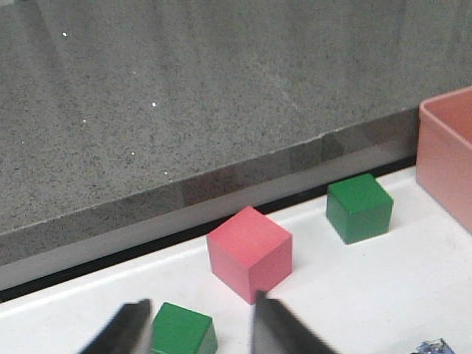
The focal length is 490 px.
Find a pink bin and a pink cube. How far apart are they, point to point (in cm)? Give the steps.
Pink bin: pixel (467, 150), depth ≈ 46.5 cm
Pink cube: pixel (249, 248), depth ≈ 46.5 cm
Difference in the image plane ≈ 22.4 cm
Depth difference = 46.5 − 46.5 = 0.0 cm
Straight-line distance = √(difference in the image plane² + depth difference²) = √(22.4² + 0.0²) = 22.4 cm
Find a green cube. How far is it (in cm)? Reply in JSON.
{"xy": [183, 338], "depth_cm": 41.9}
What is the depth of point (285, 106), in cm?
55.7
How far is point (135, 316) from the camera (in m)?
0.11
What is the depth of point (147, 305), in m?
0.12
